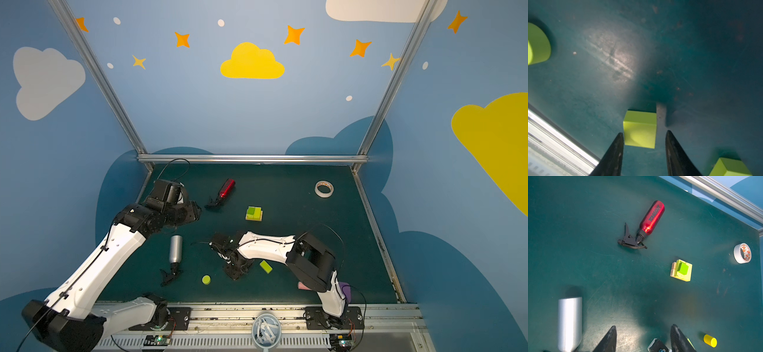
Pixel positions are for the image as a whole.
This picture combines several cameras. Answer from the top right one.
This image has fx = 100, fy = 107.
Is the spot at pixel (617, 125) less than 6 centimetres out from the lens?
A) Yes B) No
B) No
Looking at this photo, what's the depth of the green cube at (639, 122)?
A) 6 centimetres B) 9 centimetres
B) 9 centimetres
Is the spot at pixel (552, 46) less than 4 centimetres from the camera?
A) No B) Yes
A) No
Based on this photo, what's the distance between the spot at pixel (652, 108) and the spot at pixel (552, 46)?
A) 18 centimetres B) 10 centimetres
B) 10 centimetres
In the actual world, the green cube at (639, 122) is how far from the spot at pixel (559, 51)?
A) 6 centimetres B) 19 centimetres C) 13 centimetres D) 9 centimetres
D) 9 centimetres
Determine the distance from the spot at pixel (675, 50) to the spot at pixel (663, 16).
2 centimetres
